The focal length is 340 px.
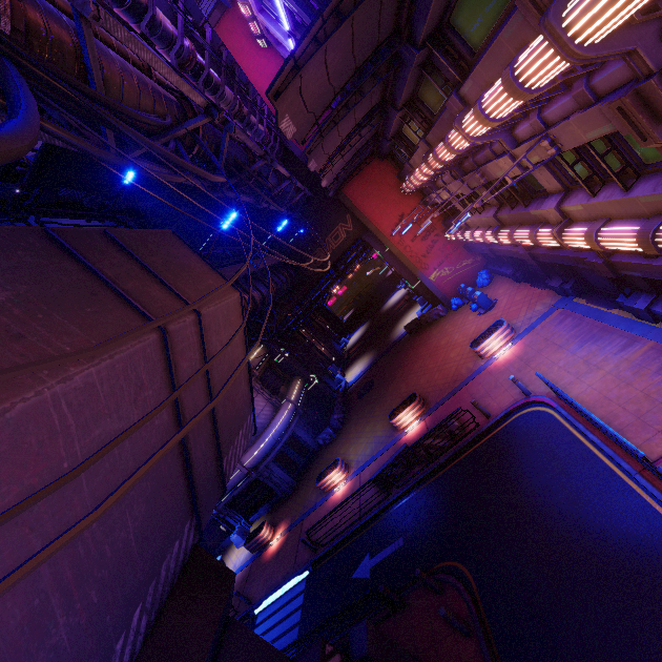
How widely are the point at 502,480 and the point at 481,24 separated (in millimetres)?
13546

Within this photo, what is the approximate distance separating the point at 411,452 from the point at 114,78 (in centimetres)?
1548

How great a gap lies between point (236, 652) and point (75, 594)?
169 inches

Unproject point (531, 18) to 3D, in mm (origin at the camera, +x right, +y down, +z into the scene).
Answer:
(3585, -5595, 6031)

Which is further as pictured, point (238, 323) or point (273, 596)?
point (273, 596)

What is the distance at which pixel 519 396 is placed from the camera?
14.0 metres

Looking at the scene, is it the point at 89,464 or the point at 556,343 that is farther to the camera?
the point at 556,343

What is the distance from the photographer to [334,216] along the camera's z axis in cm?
2741

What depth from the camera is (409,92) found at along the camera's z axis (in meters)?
13.3

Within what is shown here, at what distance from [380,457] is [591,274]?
43.9 ft

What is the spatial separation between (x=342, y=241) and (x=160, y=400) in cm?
2365

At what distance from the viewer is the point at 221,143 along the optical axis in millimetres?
9454

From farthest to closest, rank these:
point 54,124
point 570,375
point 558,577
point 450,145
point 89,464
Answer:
point 570,375 → point 450,145 → point 558,577 → point 54,124 → point 89,464

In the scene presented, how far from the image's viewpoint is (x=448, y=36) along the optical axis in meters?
9.25

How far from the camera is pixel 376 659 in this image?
790 cm

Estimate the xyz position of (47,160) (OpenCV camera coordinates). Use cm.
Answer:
(-992, -598, 1176)

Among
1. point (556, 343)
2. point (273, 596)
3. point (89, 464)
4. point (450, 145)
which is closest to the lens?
point (89, 464)

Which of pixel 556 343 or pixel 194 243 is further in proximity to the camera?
pixel 194 243

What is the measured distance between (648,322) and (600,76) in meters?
9.11

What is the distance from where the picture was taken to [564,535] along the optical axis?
916 cm

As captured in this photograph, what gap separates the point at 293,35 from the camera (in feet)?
53.3

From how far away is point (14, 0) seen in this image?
404 centimetres

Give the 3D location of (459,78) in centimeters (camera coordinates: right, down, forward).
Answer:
(369, -724, 965)
